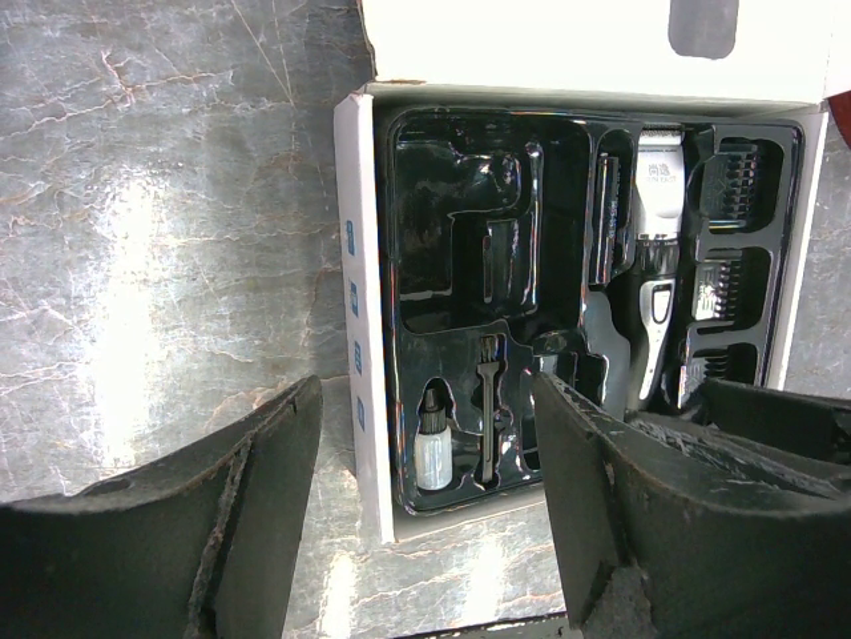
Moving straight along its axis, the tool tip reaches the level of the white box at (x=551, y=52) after 5.9 in.
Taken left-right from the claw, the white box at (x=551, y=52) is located 2.1 in to the right.
